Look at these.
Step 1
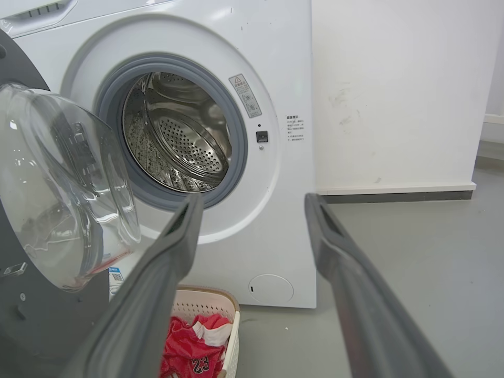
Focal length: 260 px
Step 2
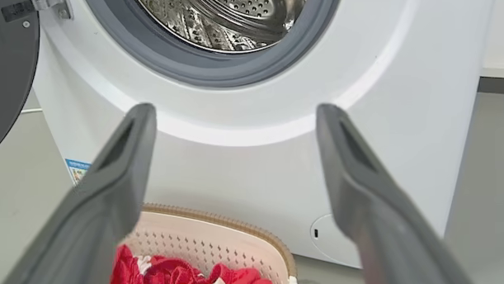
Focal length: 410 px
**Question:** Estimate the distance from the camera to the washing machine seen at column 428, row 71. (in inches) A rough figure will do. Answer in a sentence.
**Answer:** Looking through the camera, the washing machine seen at column 428, row 71 is about 16 inches away.

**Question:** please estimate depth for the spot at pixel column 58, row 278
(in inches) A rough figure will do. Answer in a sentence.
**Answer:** The camera depth at the spot at pixel column 58, row 278 is 3 inches.

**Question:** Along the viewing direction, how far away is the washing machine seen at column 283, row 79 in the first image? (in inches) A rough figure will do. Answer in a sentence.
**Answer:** Along the camera's viewing axis, the washing machine seen at column 283, row 79 in the first image is 17 inches out.

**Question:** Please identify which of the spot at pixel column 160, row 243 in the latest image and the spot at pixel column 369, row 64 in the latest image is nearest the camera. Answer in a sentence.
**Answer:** From the camera's viewpoint, the closer of the spot at pixel column 160, row 243 in the latest image and the spot at pixel column 369, row 64 in the latest image is the spot at pixel column 369, row 64 in the latest image.

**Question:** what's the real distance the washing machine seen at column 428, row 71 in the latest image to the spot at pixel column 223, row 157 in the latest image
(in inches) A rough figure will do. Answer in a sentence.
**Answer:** The direct distance between the washing machine seen at column 428, row 71 in the latest image and the spot at pixel column 223, row 157 in the latest image works out to 11 inches.

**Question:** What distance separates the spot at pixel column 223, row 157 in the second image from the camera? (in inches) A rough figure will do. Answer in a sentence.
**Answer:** The range from the camera to the spot at pixel column 223, row 157 in the second image is 23 inches.

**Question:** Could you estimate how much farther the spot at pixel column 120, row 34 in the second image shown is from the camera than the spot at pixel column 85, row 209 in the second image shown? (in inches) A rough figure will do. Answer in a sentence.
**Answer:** From the camera, the spot at pixel column 120, row 34 in the second image shown is more distant than the spot at pixel column 85, row 209 in the second image shown by 18 inches.

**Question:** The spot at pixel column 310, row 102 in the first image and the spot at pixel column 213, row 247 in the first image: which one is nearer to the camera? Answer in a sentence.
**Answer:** Depth-wise, of the spot at pixel column 310, row 102 in the first image and the spot at pixel column 213, row 247 in the first image, the nearer is the spot at pixel column 310, row 102 in the first image.

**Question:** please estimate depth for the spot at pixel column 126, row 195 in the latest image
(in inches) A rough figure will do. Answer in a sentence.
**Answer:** Along the camera's viewing axis, the spot at pixel column 126, row 195 in the latest image is 3 inches out.

